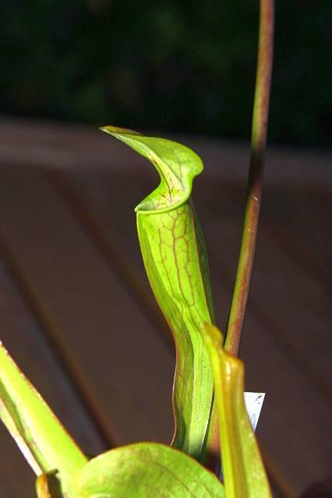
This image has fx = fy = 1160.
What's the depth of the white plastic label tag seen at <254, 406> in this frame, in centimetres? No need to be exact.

46 cm

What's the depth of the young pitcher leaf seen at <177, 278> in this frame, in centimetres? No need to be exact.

45 cm

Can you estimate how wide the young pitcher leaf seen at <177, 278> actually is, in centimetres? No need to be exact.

2 cm

